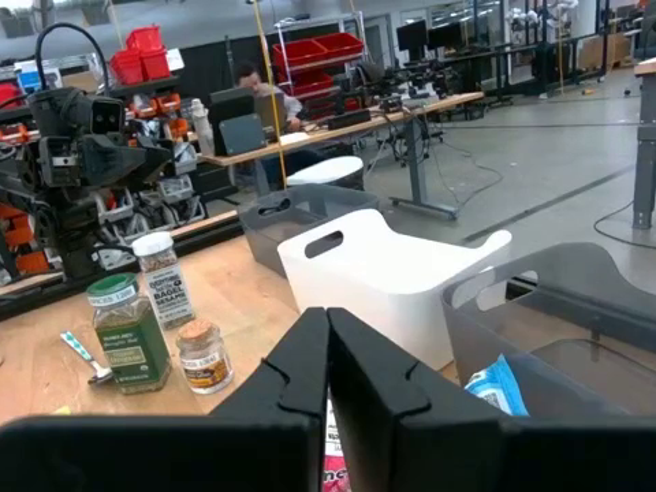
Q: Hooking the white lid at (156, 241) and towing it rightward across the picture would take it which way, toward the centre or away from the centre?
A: toward the centre
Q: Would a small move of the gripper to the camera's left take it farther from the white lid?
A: no
